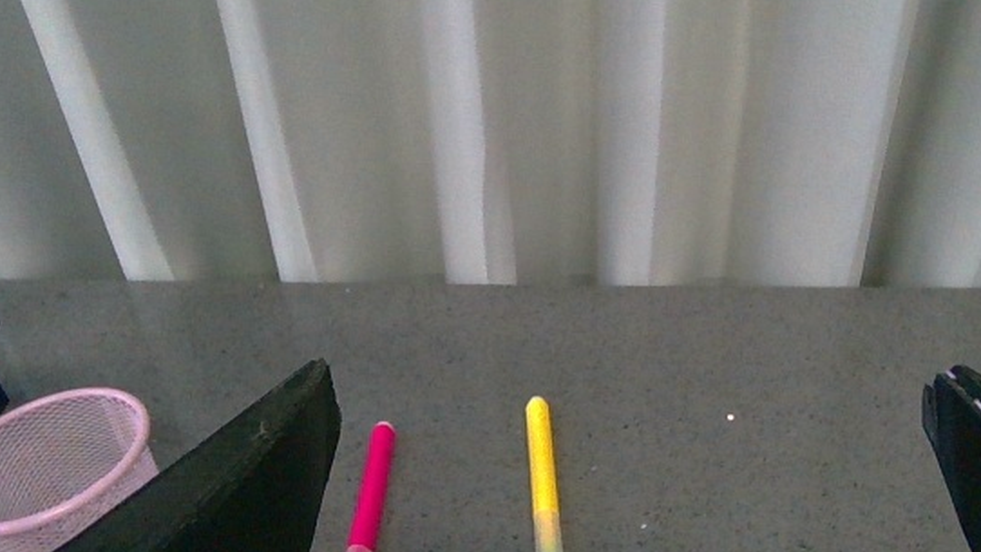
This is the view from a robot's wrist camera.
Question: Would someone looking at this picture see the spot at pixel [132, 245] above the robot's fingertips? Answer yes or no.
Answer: yes

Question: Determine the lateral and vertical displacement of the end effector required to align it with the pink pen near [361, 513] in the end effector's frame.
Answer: left: 4.9 in; down: 11.2 in

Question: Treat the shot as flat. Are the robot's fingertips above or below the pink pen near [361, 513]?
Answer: above

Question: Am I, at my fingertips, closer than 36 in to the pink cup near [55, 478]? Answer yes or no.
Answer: yes

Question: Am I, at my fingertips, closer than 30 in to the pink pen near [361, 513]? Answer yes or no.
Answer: yes

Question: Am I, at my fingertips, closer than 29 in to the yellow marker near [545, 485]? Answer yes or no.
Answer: yes

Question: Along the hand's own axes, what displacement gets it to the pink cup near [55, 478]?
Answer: left: 10.9 in; down: 9.3 in; forward: 7.2 in

